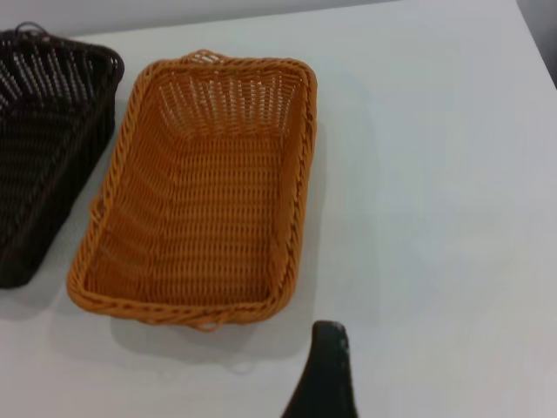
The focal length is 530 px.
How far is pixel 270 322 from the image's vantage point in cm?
49.7

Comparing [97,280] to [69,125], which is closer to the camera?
[97,280]

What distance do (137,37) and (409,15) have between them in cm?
36.7

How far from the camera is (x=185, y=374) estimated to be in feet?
1.576

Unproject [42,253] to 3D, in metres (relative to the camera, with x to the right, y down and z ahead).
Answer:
(-0.241, 0.042, 0.555)

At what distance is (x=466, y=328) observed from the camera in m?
0.473

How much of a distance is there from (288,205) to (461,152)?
223 millimetres

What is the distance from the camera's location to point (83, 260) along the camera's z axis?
17.98 inches

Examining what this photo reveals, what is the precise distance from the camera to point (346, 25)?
70.3 centimetres

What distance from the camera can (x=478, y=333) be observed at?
0.470 metres

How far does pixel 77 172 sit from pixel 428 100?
0.406 m

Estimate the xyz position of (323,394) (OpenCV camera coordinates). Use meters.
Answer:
(0.009, 0.032, 0.095)

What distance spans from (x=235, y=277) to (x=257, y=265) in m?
0.025

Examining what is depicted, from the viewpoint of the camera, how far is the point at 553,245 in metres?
0.506

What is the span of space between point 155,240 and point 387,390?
0.268 metres

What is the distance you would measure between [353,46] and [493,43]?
0.554ft

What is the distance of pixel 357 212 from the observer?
0.550 metres

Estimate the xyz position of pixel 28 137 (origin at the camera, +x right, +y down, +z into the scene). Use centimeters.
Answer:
(-29.9, -9.3, 65.1)

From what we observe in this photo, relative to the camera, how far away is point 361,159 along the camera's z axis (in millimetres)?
585

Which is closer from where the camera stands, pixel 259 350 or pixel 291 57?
pixel 259 350
